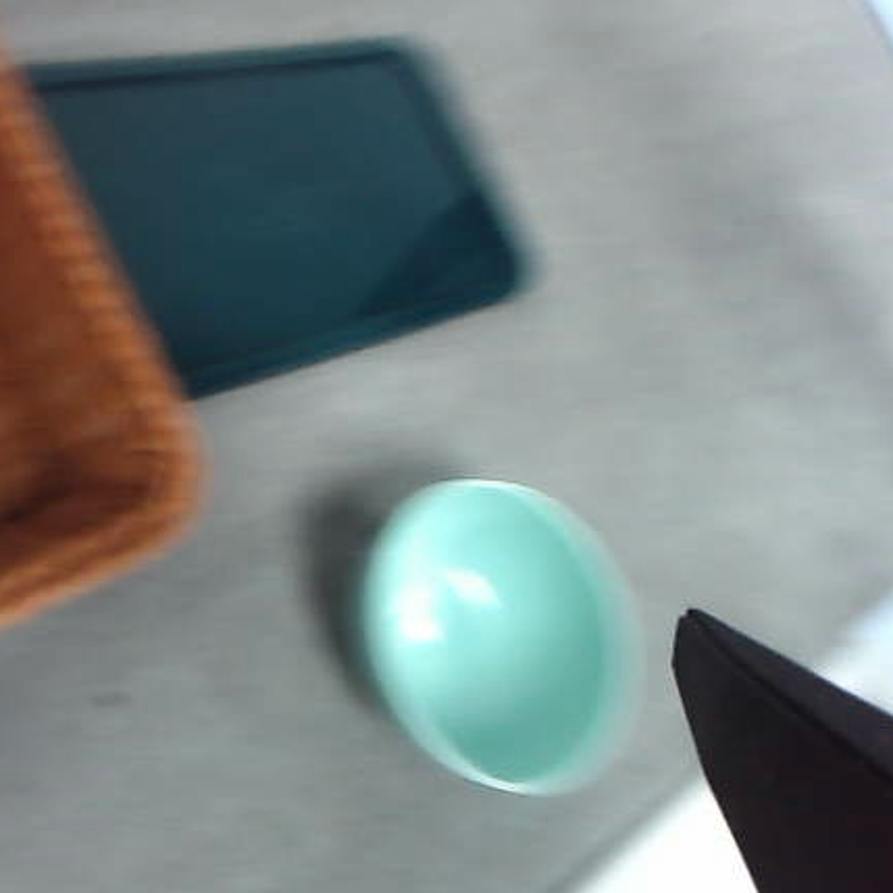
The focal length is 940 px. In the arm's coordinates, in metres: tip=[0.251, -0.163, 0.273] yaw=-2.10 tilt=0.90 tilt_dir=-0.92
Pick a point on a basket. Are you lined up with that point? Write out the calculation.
Basket: pixel (34, 465)
Where the gripper would land if lowered straight down: (22, 793)
Error right in the picture ≈ -0.014 m
Error up in the picture ≈ 0.113 m
Picture right, in the arm's axes = (cos(yaw), sin(yaw)) = (cos(-2.10), sin(-2.10)) = (-0.505, -0.863)
Picture up, in the arm's axes = (-sin(yaw), cos(yaw)) = (0.863, -0.505)
Move = error right * picture right + error up * picture up = -0.014 * (-0.505, -0.863) + 0.113 * (0.863, -0.505) = (0.105, -0.045) m
Target = tip + move = (0.251, -0.163) + (0.105, -0.045) = (0.356, -0.208) m
Distance to move = sqrt(0.105^2 + (-0.045)^2) = 0.114 m
Lined up (within 0.02 m)? 0.114 >= 0.02, so no
